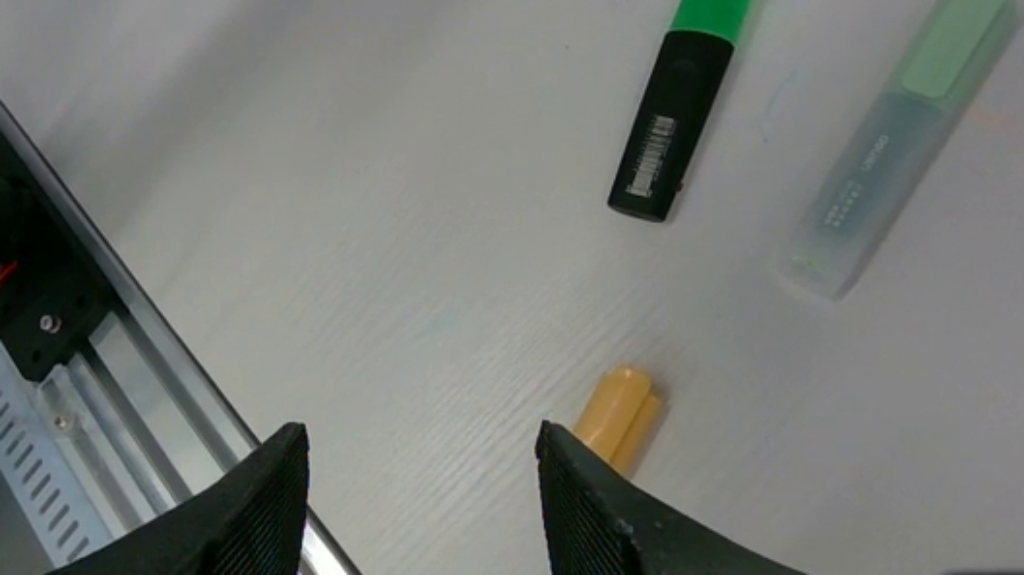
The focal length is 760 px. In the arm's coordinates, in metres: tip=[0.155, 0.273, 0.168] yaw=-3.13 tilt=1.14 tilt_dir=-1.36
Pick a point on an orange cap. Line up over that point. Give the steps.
Orange cap: pixel (614, 413)
Going straight down, the gripper lands at: (587, 476)
Error right in the picture ≈ 0.015 m
Error up in the picture ≈ 0.021 m
Picture right, in the arm's axes = (cos(yaw), sin(yaw)) = (cos(-3.13), sin(-3.13)) = (-1.000, -0.012)
Picture up, in the arm's axes = (-sin(yaw), cos(yaw)) = (0.012, -1.000)
Move = error right × picture right + error up × picture up = 0.015 × (-1.000, -0.012) + 0.021 × (0.012, -1.000) = (-0.015, -0.021) m
Target = tip + move = (0.155, 0.273) + (-0.015, -0.021) = (0.140, 0.252) m
Distance to move = √((-0.015)² + (-0.021)²) = 0.026 m
Lined up before the move (within 0.02 m)? 0.026 ≥ 0.02, so no
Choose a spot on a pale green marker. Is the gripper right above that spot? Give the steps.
Pale green marker: pixel (889, 140)
Going straight down, the gripper lands at: (587, 476)
Error right in the picture ≈ 0.114 m
Error up in the picture ≈ 0.110 m
Picture right, in the arm's axes = (cos(yaw), sin(yaw)) = (cos(-3.13), sin(-3.13)) = (-1.000, -0.012)
Picture up, in the arm's axes = (-sin(yaw), cos(yaw)) = (0.012, -1.000)
Move = error right × picture right + error up × picture up = 0.114 × (-1.000, -0.012) + 0.110 × (0.012, -1.000) = (-0.113, -0.111) m
Target = tip + move = (0.155, 0.273) + (-0.113, -0.111) = (0.042, 0.162) m
Distance to move = √((-0.113)² + (-0.111)²) = 0.158 m
Lined up (within 0.02 m)? 0.158 ≥ 0.02, so no
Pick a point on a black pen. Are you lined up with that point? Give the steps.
Black pen: pixel (682, 90)
Going straight down, the gripper lands at: (587, 476)
Error right in the picture ≈ 0.049 m
Error up in the picture ≈ 0.143 m
Picture right, in the arm's axes = (cos(yaw), sin(yaw)) = (cos(-3.13), sin(-3.13)) = (-1.000, -0.012)
Picture up, in the arm's axes = (-sin(yaw), cos(yaw)) = (0.012, -1.000)
Move = error right × picture right + error up × picture up = 0.049 × (-1.000, -0.012) + 0.143 × (0.012, -1.000) = (-0.047, -0.144) m
Target = tip + move = (0.155, 0.273) + (-0.047, -0.144) = (0.108, 0.129) m
Distance to move = √((-0.047)² + (-0.144)²) = 0.151 m
Lined up (within 0.02 m)? 0.151 ≥ 0.02, so no
